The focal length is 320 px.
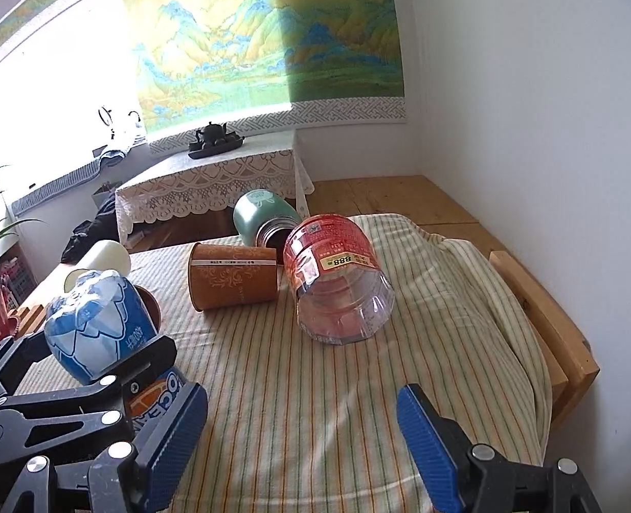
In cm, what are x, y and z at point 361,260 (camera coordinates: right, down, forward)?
(3.4, 0.2, 23.5)

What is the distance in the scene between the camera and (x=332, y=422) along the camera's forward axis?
0.643ft

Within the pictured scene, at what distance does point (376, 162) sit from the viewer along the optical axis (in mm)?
1749

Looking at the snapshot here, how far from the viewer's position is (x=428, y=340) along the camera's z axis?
248mm

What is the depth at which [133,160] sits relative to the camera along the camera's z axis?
5.259ft

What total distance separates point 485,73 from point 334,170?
1034mm

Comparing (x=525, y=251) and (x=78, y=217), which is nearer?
(x=525, y=251)

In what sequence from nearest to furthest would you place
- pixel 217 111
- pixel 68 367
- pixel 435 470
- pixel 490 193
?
1. pixel 435 470
2. pixel 68 367
3. pixel 490 193
4. pixel 217 111

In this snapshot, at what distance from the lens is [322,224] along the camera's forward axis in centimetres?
27.8

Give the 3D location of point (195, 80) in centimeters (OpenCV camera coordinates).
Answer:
(-63.1, -99.3, 144.7)

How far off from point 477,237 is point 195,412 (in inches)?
46.82

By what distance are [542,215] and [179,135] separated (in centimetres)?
172.4

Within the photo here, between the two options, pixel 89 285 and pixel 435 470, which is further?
pixel 89 285

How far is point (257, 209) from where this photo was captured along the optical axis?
372mm

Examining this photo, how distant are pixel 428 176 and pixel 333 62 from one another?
32.11 inches

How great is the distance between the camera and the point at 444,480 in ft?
0.207

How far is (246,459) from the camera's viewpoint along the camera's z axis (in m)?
0.174

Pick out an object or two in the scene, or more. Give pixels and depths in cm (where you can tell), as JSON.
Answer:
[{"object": "red-labelled clear tub", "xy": [335, 276]}, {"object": "orange cup", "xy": [233, 281], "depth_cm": 29.4}]
